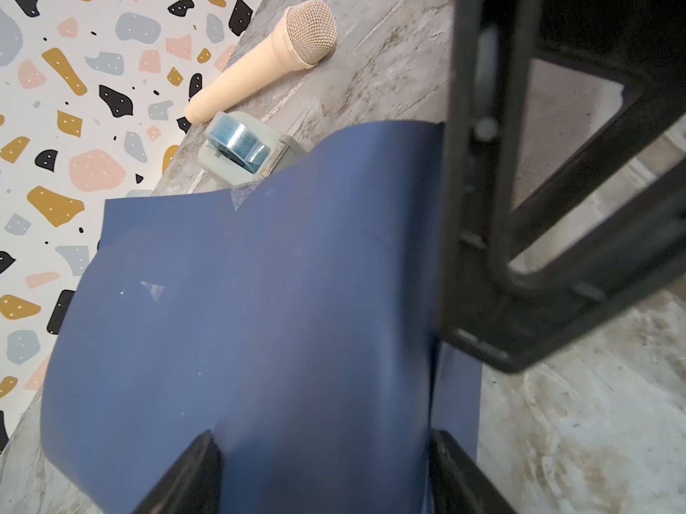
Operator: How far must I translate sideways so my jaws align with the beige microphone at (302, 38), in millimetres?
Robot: 18 millimetres left.
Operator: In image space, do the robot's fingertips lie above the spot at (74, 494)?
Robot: Yes.
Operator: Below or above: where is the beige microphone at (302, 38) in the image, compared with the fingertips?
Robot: Above.
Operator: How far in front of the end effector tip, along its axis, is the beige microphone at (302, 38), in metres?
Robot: 0.298 metres.
